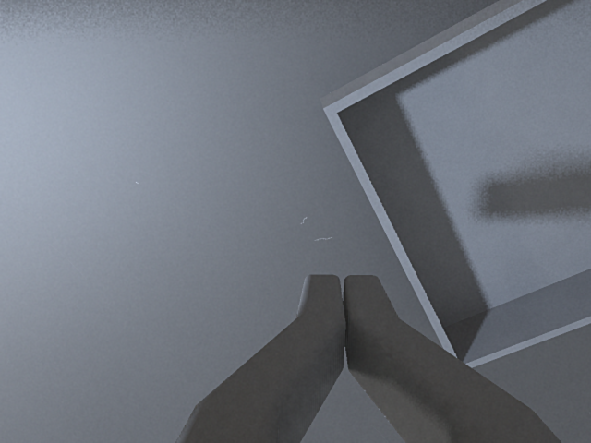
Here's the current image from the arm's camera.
Q: wrist view, how much up or down to line the jaws with the tray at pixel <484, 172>? Answer in centimetres.
A: Up 1.8 cm.
Q: Tell me if the tool tip is pointed at the spot at pixel <253, 58> with no more than 4 cm of miss. Write 1 for yes and 0 for no.
A: 0
Q: Check whether the spot at pixel <69, 185> lies right of the TCP. Write 1 for yes and 0 for no.
A: 0
Q: Sideways and up-down adjustment to point the claw at the spot at pixel <426, 89>? Answer in centimetres.
A: Right 3.6 cm, up 5.0 cm.
Q: In gripper-forward terms, how far away is the tray from the tips? Answer in centimetres.
A: 7.2 cm.
Q: How far should the end effector advance along its axis to be level with the spot at pixel <69, 185>? Answer in centimetres.
A: 7.5 cm.
